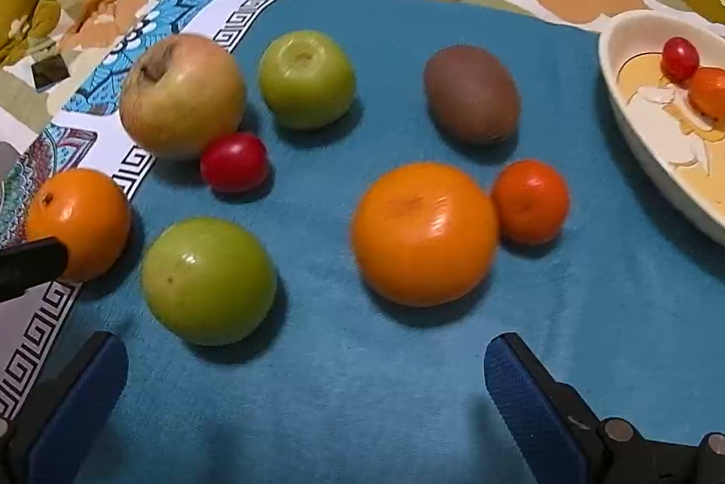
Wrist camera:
the red tomato at <234, 161> measured width: 0.04 meters
width across the large orange at <423, 227>: 0.06 meters
farther item, the bowl at <635, 32> vs the large orange at <423, 227>: the bowl
